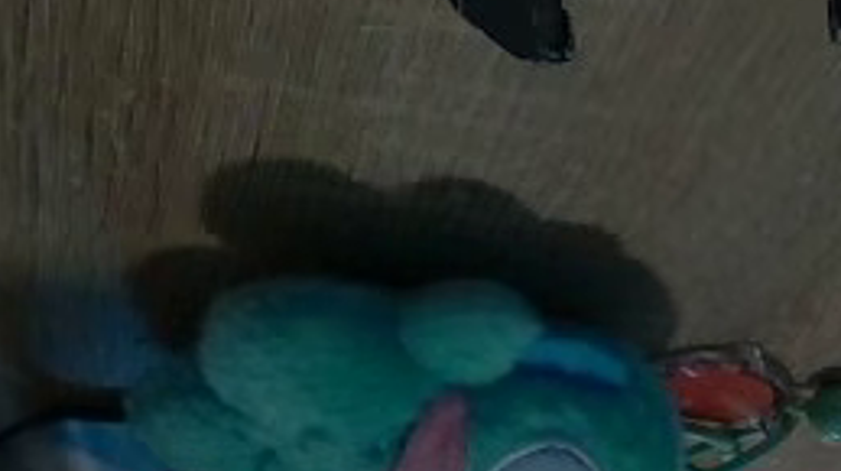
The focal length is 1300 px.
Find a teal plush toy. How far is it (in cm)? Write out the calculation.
Location: (452, 427)
Endpoints: (168, 366), (679, 461)
Span in the image = sqrt((679 - 168)^2 + (461 - 366)^2) = 520 px
Real span: about 10.0 cm
Depth = focal length * real span / span in the image = 1300 * 10.0 / 520 = 25.0 cm
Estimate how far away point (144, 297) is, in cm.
26.5
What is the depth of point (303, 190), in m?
0.23
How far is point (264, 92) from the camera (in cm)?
21.1
